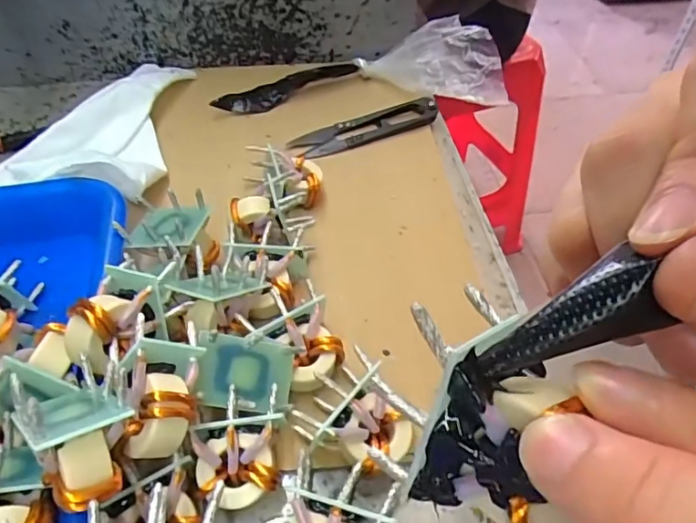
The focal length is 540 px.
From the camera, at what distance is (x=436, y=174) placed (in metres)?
0.329

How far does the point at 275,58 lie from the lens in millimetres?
406

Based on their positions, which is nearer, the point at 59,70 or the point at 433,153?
the point at 433,153

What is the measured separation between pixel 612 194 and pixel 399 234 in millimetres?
190

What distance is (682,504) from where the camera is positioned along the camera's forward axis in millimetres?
66

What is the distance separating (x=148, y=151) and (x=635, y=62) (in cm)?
185.0

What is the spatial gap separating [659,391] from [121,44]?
401 mm

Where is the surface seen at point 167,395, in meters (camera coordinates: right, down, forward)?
(-0.059, 0.044, 0.177)

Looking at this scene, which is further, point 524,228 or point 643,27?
point 643,27

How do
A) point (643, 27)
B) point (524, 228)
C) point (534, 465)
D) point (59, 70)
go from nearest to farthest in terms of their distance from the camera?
point (534, 465), point (59, 70), point (524, 228), point (643, 27)

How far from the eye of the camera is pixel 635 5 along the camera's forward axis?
1784 mm

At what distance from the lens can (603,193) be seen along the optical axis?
112mm

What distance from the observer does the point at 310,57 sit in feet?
1.346

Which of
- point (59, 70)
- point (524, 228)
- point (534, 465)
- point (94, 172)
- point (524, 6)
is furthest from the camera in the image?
point (524, 228)

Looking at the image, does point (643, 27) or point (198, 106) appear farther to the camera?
point (643, 27)

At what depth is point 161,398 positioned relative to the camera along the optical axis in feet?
0.576

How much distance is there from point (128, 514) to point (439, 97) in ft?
0.961

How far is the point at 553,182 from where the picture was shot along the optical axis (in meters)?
1.461

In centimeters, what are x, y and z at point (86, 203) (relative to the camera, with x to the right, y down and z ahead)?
(-13.4, -2.9, 27.5)

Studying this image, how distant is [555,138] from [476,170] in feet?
0.962

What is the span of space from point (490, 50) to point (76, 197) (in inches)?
10.39

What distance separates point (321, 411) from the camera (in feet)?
0.745

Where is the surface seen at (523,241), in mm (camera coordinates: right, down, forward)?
(412, -48, 1269)
